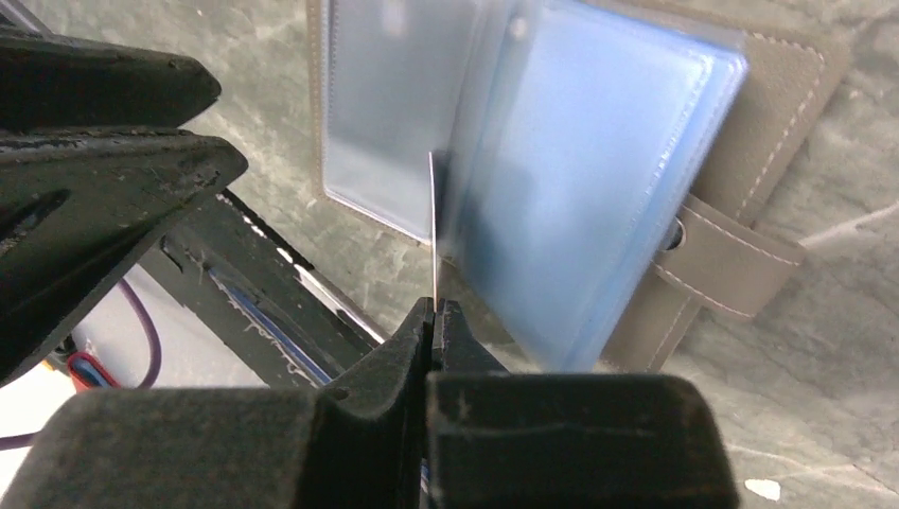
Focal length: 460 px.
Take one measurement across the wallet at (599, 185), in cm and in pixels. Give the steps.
True size ≈ 16.2 cm
Edge pixels: (321, 185), (775, 185)
Size in pixels = 775 - 321 = 454 px
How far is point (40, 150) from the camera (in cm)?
8.5
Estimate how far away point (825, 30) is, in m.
0.102
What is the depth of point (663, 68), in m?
0.102
